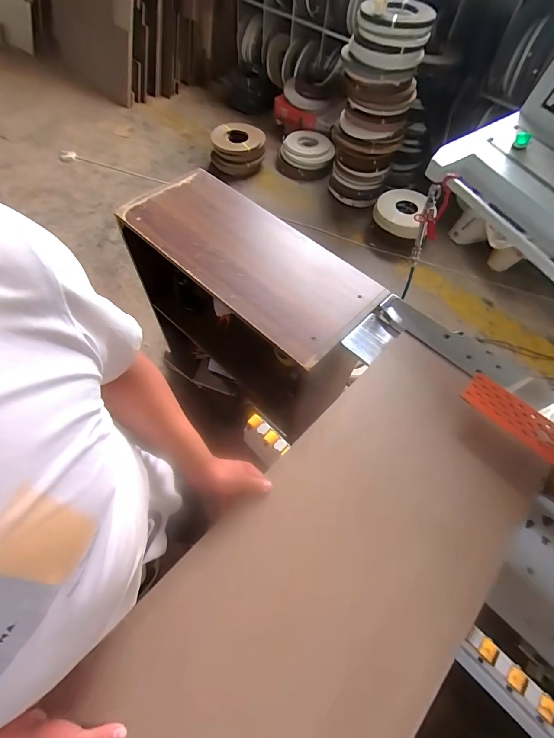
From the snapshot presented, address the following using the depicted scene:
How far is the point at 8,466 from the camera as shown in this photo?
0.697 feet

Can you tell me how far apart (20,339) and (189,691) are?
56.8 cm

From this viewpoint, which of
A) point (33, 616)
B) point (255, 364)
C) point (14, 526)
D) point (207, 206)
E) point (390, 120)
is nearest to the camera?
point (14, 526)

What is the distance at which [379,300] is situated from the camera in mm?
897

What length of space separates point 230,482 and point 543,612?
3.416 feet

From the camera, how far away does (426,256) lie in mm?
2476

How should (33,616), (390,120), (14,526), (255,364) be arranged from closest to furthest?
(14,526) → (33,616) → (255,364) → (390,120)

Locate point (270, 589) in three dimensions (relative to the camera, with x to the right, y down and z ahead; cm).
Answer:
(-1.0, 36.6, 55.4)

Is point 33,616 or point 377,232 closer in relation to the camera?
point 33,616

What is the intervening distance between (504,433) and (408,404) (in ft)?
0.60

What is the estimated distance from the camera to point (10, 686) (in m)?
0.25

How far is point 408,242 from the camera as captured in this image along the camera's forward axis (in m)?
2.30

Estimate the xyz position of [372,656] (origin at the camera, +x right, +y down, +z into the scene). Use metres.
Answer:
(0.136, 0.409, 0.475)

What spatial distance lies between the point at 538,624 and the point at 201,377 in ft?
4.97

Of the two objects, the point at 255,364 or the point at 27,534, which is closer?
the point at 27,534

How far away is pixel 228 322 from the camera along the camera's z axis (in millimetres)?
1343

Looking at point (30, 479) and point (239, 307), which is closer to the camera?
point (30, 479)

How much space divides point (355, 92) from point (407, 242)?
0.99 m

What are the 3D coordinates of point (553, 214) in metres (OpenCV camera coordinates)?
(0.601, -0.336, 0.725)

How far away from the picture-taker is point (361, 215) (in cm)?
247.0

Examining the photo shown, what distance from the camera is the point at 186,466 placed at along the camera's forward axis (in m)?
0.59

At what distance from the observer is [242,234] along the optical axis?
1.02m

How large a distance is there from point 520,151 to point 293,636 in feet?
3.55
